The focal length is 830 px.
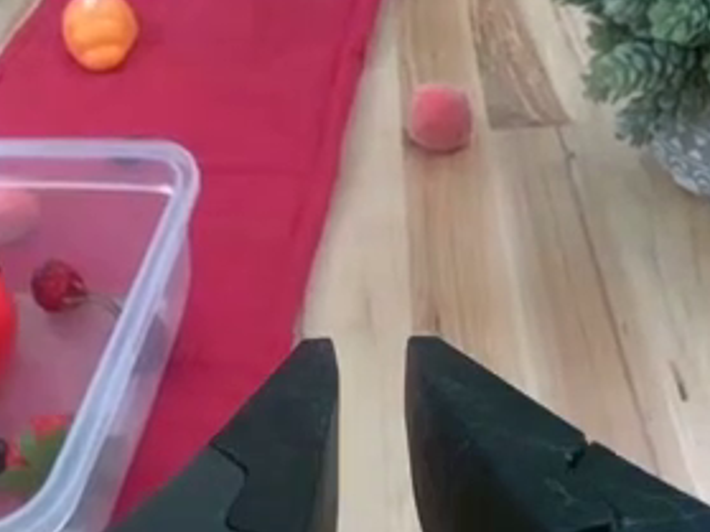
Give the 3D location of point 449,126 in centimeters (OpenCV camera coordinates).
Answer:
(4.4, -6.7, 39.6)

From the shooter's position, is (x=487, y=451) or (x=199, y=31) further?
(x=199, y=31)

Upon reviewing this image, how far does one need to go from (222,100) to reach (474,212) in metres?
0.161

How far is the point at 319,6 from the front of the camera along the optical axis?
50.8 cm

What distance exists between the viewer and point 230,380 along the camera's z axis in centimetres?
31.4

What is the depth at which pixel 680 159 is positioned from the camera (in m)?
0.347

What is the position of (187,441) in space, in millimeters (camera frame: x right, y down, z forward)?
(-61, 63, 296)

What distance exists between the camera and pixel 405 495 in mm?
282

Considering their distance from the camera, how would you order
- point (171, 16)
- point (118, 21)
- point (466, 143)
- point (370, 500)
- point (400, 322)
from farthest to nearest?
point (171, 16) > point (118, 21) > point (466, 143) > point (400, 322) > point (370, 500)

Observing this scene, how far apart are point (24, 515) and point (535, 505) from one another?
18.3 centimetres

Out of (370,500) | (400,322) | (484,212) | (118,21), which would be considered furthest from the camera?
(118,21)

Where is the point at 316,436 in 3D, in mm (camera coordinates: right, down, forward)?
(-4, 16, 77)

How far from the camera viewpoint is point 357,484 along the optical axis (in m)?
0.286

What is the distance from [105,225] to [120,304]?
35 mm

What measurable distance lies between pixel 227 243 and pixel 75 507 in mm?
170

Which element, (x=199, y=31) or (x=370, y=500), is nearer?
(x=370, y=500)

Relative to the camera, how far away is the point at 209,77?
464 millimetres

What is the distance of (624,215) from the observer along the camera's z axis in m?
0.365

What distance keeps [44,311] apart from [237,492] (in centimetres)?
30.6

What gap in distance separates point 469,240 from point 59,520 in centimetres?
21.1

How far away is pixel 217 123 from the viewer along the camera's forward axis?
0.434 m

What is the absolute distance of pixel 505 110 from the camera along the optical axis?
0.424 meters

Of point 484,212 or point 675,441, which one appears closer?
point 675,441
